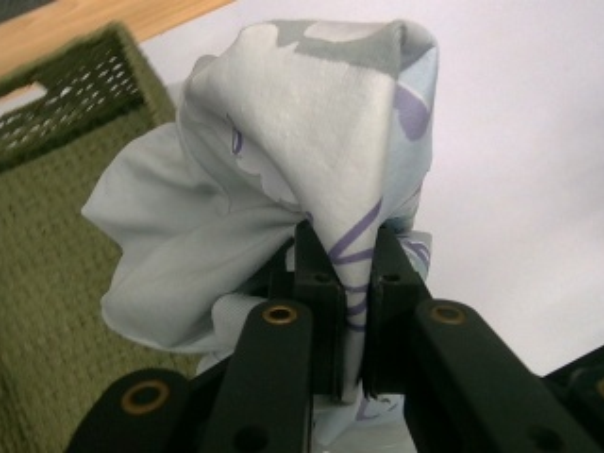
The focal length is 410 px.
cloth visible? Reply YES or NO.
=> YES.
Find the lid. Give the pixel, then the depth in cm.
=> No lid in this image.
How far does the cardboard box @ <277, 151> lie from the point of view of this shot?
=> Not found.
